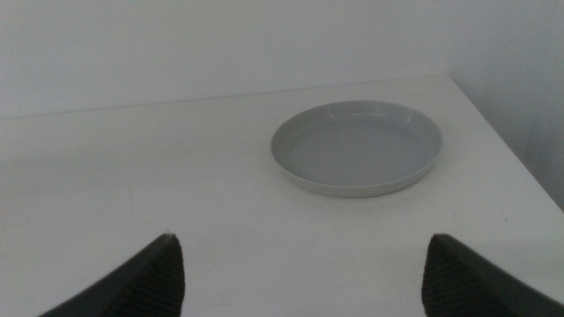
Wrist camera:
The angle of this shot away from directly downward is 57°.
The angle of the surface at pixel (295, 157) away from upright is 90°.
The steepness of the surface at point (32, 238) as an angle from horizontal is 0°.
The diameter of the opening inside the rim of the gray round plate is 17.2 cm.
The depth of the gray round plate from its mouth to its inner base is 1.7 cm.
